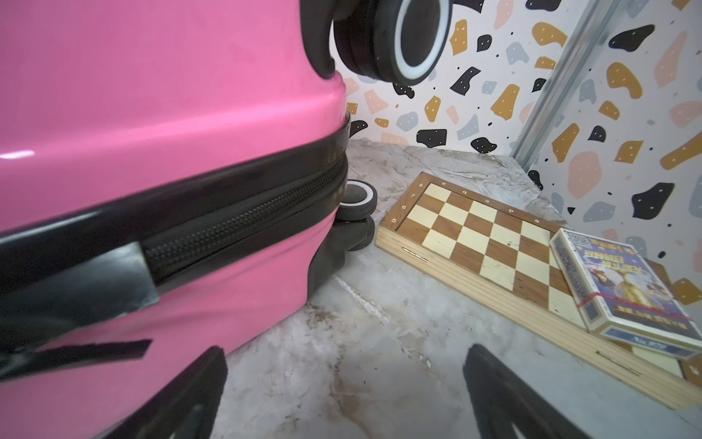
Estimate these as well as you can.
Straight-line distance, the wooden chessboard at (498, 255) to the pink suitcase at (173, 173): 0.245 m.
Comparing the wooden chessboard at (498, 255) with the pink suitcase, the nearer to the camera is the pink suitcase.
